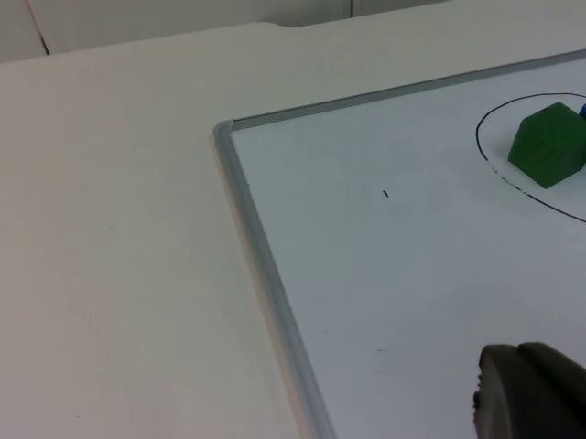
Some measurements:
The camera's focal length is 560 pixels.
depth reading for the point at [357, 380] - 40.7 centimeters
camera-to-point at [485, 175] distance - 54.5 centimeters
depth to the point at [362, 357] - 41.9 centimeters
farther of the point at [530, 371] and the point at [284, 120] - the point at [284, 120]
more distant of the point at [5, 110] / the point at [255, 382] - the point at [5, 110]
the point at [530, 371] / the point at [5, 110] distance - 65.0 centimeters
